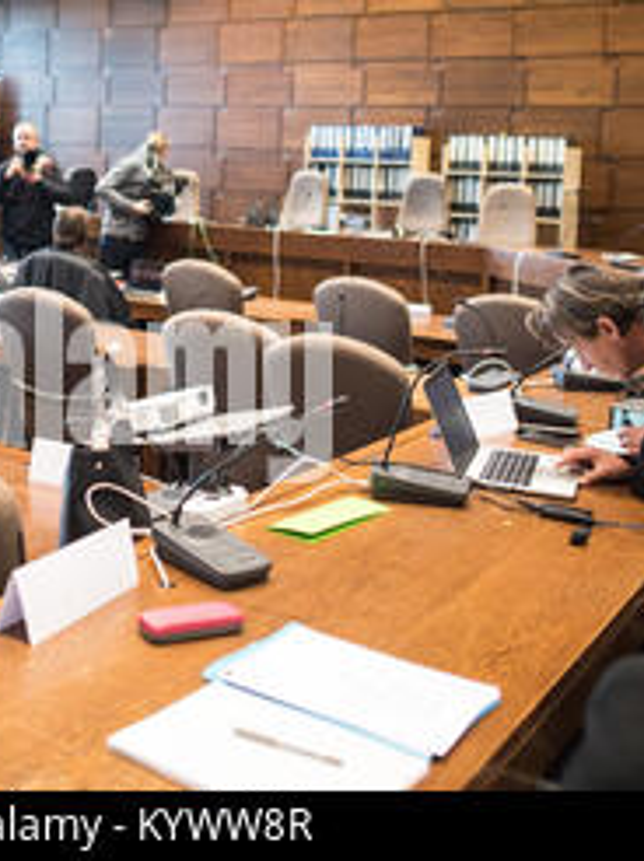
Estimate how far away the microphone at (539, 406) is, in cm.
306.8
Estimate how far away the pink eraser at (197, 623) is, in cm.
165.7
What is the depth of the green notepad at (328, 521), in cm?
220.9
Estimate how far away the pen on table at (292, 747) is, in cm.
133.9
